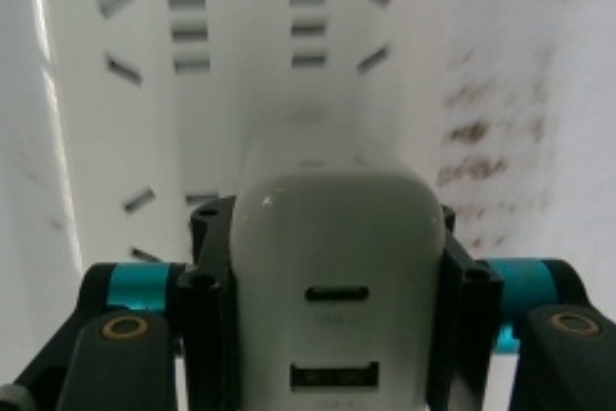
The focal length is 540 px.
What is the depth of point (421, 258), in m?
0.085
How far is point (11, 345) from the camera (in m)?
0.160
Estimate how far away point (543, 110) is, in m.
0.154
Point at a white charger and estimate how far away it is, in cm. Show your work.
Position in the image: (335, 236)
Edges: (239, 292), (431, 313)
Span in pixels = √((431 - 239)² + (313 - 292)²) = 193 px
Real span ≈ 3.1 cm
Depth = focal length · real span / span in pixels = 540 · 3.1 / 193 = 8.7 cm
